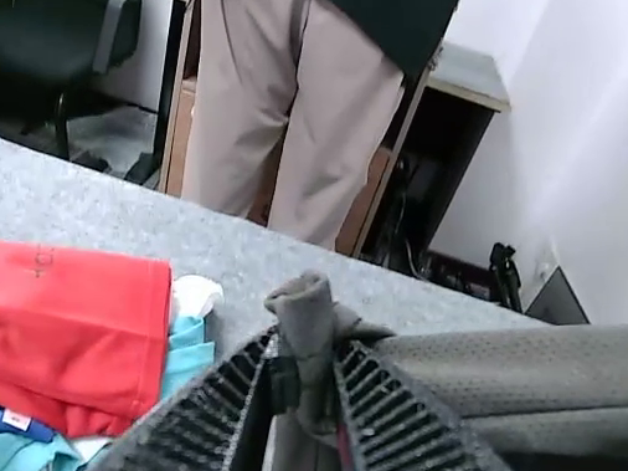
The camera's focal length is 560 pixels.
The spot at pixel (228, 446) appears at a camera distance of 9.1 centimetres.
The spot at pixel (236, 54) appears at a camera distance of 85.9 centimetres.
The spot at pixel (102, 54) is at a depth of 147.8 centimetres.
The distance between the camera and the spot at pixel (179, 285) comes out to 55.5 centimetres.
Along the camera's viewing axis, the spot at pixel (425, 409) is 9.5 centimetres out.
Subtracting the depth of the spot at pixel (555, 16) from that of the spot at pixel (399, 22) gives -69.3 centimetres.
